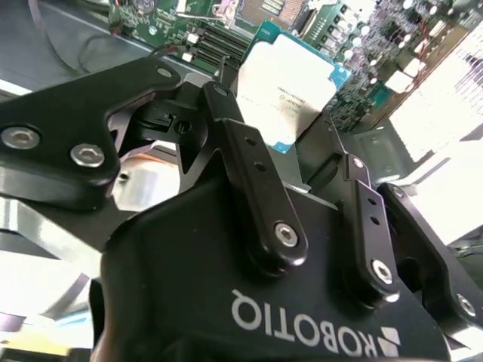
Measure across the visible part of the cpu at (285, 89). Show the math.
Actual size: about 4.5 cm
Edge pixels: (245, 57), (317, 115)
Size in pixels = sqrt((317 - 245)^2 + (115 - 57)^2) = 92 px
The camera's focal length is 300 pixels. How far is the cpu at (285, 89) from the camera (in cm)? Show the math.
Depth = focal length * actual size / size in pixels = 300 * 4.5 / 92 = 14.7 cm
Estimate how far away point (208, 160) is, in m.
0.09
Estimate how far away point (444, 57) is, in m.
0.28
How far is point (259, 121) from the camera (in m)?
0.14
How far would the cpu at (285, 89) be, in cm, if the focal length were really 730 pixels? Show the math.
Depth = focal length * actual size / size in pixels = 730 * 4.5 / 92 = 35.7 cm
